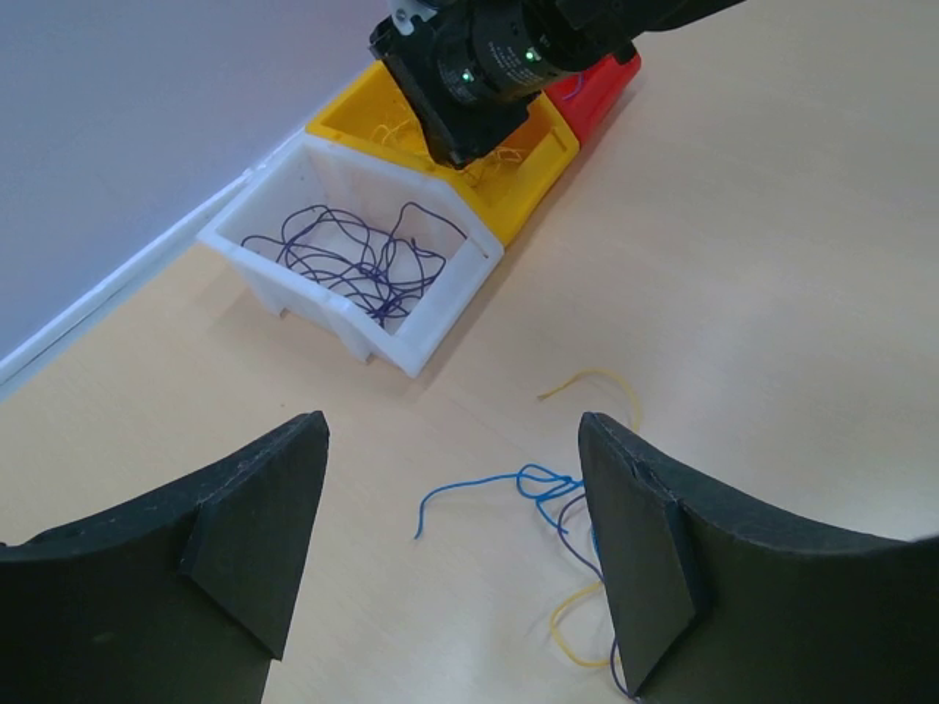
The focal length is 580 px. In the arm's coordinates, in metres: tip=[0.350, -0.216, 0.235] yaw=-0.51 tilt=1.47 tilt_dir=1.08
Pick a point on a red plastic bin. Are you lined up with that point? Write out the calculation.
Red plastic bin: at (584, 96)
Spot straight below the gripper: (524, 591)
Offset right in the picture ≈ 0.075 m
Offset up in the picture ≈ 0.376 m
Picture right, in the arm's axes = (cos(yaw), sin(yaw)) = (cos(-0.51), sin(-0.51)) = (0.873, -0.488)
Picture up, in the arm's axes = (-sin(yaw), cos(yaw)) = (0.488, 0.873)
Move = offset right · picture right + offset up · picture up = 0.075 · (0.873, -0.488) + 0.376 · (0.488, 0.873) = (0.249, 0.292) m
Goal = tip + move = (0.350, -0.216) + (0.249, 0.292) = (0.599, 0.076) m
Length of the move = √(0.249² + 0.292²) = 0.384 m
Lined up (within 0.02 m)? 0.384 ≥ 0.02, so no
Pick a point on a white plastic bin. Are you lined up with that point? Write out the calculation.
White plastic bin: at (311, 172)
Spot straight below the gripper: (524, 591)
Offset right in the picture ≈ -0.146 m
Offset up in the picture ≈ 0.304 m
Picture right, in the arm's axes = (cos(yaw), sin(yaw)) = (cos(-0.51), sin(-0.51)) = (0.873, -0.488)
Picture up, in the arm's axes = (-sin(yaw), cos(yaw)) = (0.488, 0.873)
Move = offset right · picture right + offset up · picture up = -0.146 · (0.873, -0.488) + 0.304 · (0.488, 0.873) = (0.021, 0.337) m
Goal = tip + move = (0.350, -0.216) + (0.021, 0.337) = (0.371, 0.121) m
Length of the move = √(0.021² + 0.337²) = 0.338 m
Lined up (within 0.02 m)? 0.338 ≥ 0.02, so no
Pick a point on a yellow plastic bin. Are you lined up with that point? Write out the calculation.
Yellow plastic bin: at (370, 118)
Spot straight below the gripper: (524, 591)
Offset right in the picture ≈ -0.106 m
Offset up in the picture ≈ 0.369 m
Picture right, in the arm's axes = (cos(yaw), sin(yaw)) = (cos(-0.51), sin(-0.51)) = (0.873, -0.488)
Picture up, in the arm's axes = (-sin(yaw), cos(yaw)) = (0.488, 0.873)
Move = offset right · picture right + offset up · picture up = -0.106 · (0.873, -0.488) + 0.369 · (0.488, 0.873) = (0.088, 0.374) m
Goal = tip + move = (0.350, -0.216) + (0.088, 0.374) = (0.438, 0.158) m
Length of the move = √(0.088² + 0.374²) = 0.384 m
Lined up (within 0.02 m)? 0.384 ≥ 0.02, so no
